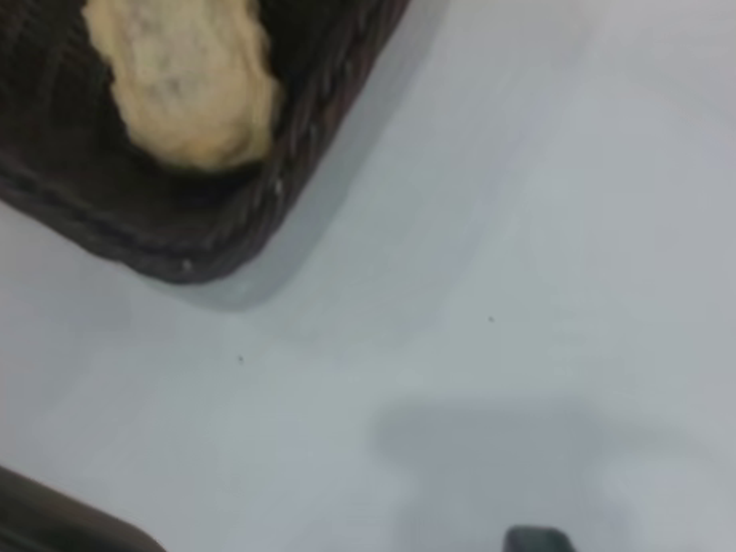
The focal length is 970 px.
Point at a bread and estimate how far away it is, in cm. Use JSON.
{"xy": [179, 35], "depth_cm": 36.9}
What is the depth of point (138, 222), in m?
0.331
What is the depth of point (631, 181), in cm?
42.3
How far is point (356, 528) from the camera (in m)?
0.418
